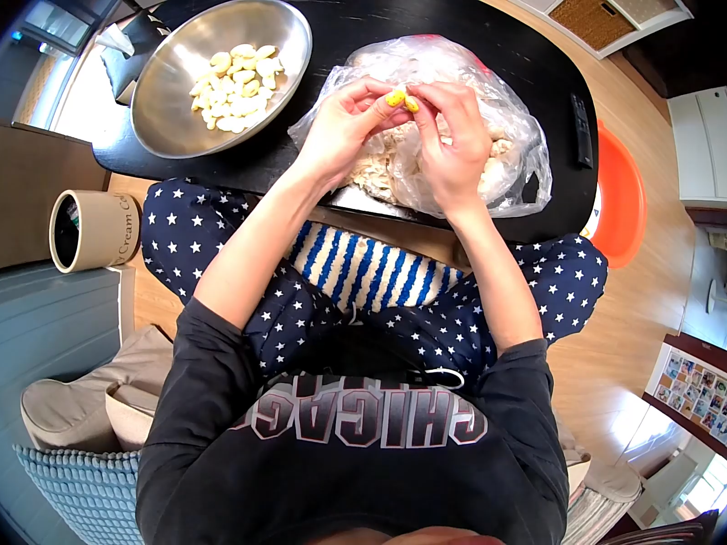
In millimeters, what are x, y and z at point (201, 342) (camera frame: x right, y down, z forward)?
(-170, 72, 251)

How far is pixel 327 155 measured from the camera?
0.222 m

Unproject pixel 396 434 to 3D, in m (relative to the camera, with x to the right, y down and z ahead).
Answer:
(0.030, 0.147, 0.223)

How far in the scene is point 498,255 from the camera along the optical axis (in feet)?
0.889

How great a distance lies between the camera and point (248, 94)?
11.95 inches

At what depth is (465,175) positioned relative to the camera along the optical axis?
0.211 meters

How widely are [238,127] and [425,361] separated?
0.439 metres

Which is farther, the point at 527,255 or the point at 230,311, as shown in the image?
the point at 527,255

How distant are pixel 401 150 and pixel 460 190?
101mm

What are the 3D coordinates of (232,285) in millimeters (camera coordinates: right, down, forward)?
(-134, 13, 264)

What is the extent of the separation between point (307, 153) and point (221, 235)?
154mm

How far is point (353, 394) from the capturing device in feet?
0.806

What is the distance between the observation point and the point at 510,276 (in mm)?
276

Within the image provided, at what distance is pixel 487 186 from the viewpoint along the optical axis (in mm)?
318

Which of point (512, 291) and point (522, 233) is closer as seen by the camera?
point (512, 291)

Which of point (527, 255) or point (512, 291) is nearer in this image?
point (512, 291)

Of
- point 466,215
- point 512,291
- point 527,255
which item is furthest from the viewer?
point 527,255

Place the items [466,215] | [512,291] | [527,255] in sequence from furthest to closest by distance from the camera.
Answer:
1. [527,255]
2. [512,291]
3. [466,215]

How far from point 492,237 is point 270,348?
0.321m

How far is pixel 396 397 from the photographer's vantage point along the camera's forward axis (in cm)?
24.8

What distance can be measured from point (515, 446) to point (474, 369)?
0.614 feet

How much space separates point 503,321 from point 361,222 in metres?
0.550

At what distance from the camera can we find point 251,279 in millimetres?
270
